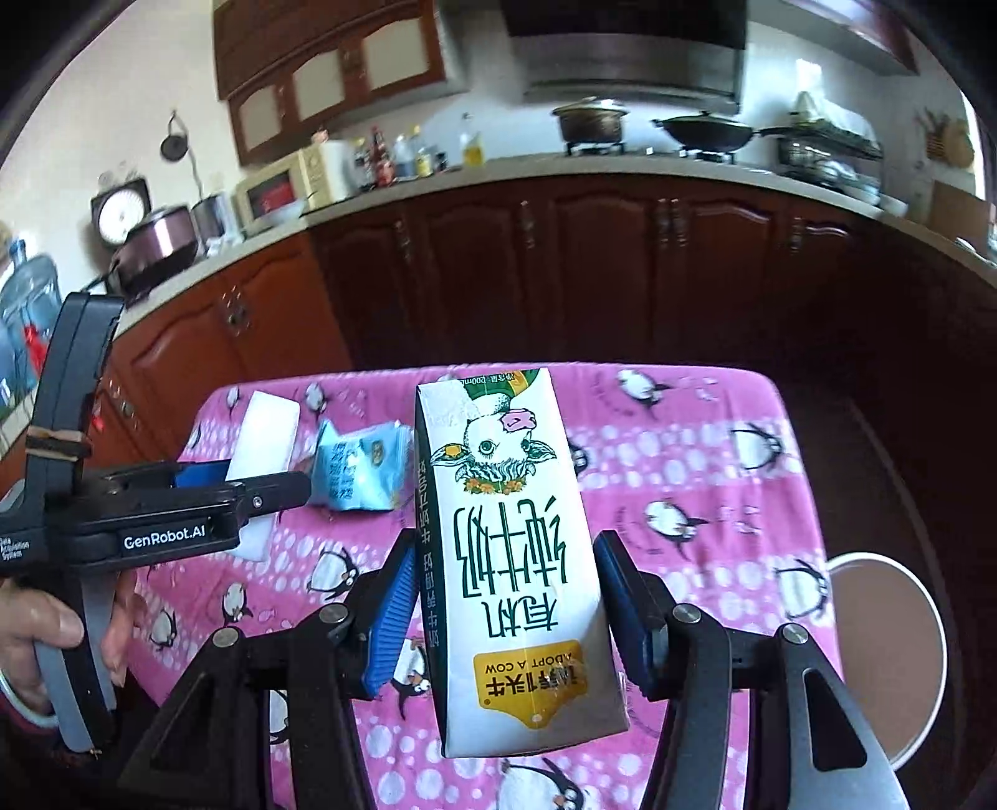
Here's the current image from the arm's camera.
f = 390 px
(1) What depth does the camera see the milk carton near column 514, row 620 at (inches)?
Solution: Its depth is about 3.6 in.
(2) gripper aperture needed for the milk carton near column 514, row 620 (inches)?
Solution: It measures about 1.9 in.
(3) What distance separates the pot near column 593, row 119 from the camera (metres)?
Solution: Depth: 0.865 m.
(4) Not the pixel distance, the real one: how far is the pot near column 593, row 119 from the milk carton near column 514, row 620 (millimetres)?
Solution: That's roughly 1345 mm.
